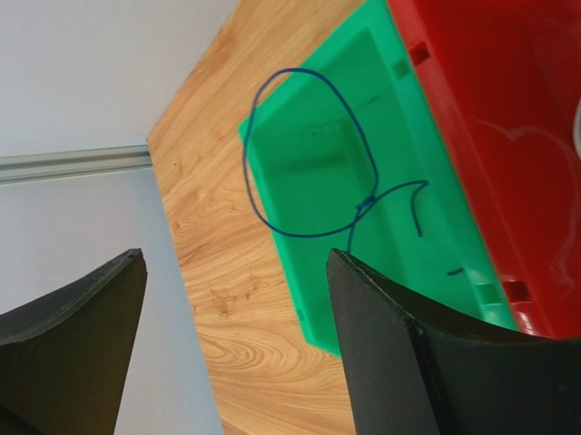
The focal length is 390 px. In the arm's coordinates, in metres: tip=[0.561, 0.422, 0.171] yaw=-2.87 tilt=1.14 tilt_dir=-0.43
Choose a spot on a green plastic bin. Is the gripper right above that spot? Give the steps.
Green plastic bin: pixel (310, 163)
Going straight down, the gripper lands at: (456, 212)
Offset right in the image ≈ -0.073 m
Offset up in the image ≈ 0.024 m
Image right, in the arm's axes = (cos(yaw), sin(yaw)) = (cos(-2.87), sin(-2.87)) = (-0.963, -0.268)
Image up, in the arm's axes = (-sin(yaw), cos(yaw)) = (0.268, -0.963)
Move = offset right · image right + offset up · image up = -0.073 · (-0.963, -0.268) + 0.024 · (0.268, -0.963) = (0.077, -0.004) m
Target = tip + move = (0.561, 0.422) + (0.077, -0.004) = (0.638, 0.418) m
Length of the move = √(0.077² + (-0.004)²) = 0.077 m
Lined up (within 0.02 m)? 0.077 ≥ 0.02, so no
